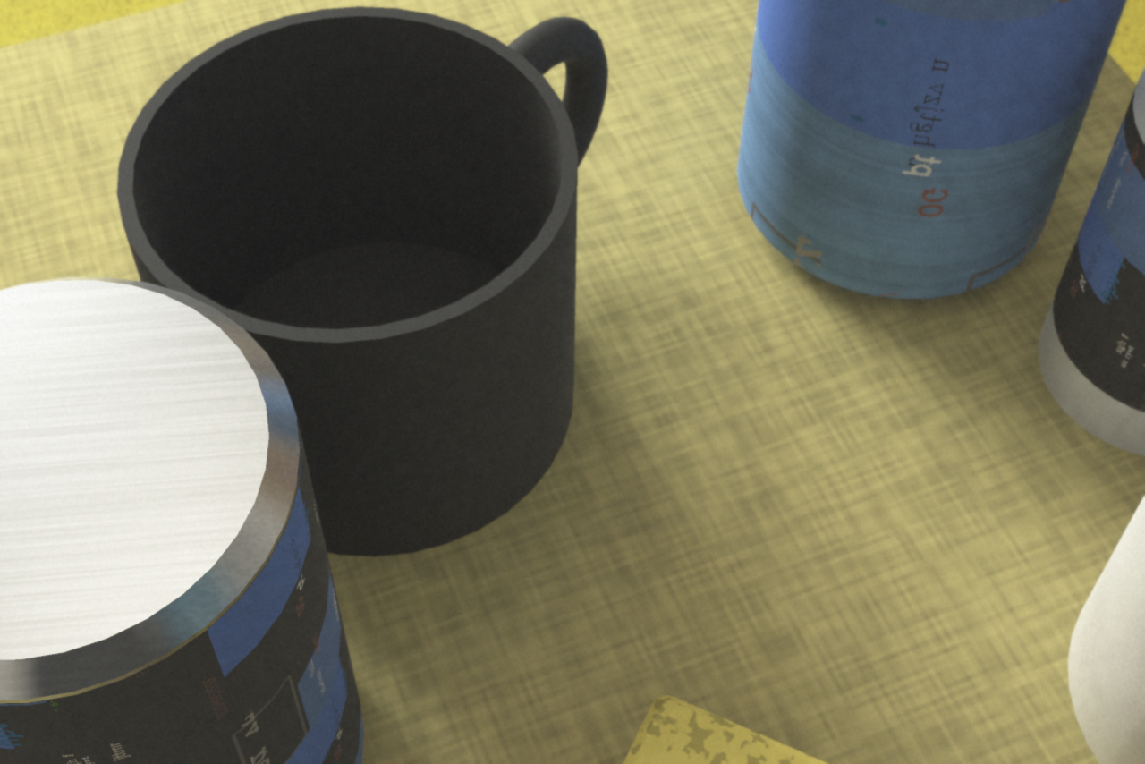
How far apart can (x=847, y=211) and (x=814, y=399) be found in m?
0.044

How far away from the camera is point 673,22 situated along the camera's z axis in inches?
17.98

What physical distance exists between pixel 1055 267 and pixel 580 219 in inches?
4.66

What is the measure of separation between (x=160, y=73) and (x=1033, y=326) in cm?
23.8

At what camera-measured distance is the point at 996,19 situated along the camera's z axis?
1.054 ft

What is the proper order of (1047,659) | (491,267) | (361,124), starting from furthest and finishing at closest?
(491,267) > (361,124) > (1047,659)

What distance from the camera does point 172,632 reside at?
22.5 centimetres

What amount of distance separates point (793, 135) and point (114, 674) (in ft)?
0.681

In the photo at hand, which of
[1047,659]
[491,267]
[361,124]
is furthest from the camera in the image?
[491,267]

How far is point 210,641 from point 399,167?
0.174 m

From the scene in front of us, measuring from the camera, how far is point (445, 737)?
331mm

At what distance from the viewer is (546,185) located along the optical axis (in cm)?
35.0

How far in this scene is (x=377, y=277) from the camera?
1.301 feet

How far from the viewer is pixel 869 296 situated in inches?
15.73

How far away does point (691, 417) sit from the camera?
0.378 meters

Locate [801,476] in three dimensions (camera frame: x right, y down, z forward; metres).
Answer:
(0.051, 0.021, 0.369)

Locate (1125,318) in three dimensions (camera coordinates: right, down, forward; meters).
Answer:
(0.117, -0.013, 0.346)

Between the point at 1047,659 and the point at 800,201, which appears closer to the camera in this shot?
the point at 1047,659

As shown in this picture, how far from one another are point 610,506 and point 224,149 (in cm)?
11.5

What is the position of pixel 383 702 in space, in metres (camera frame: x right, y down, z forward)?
(-0.039, 0.066, 0.335)

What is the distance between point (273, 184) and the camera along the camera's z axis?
0.375 m

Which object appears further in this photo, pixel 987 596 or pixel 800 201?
pixel 800 201
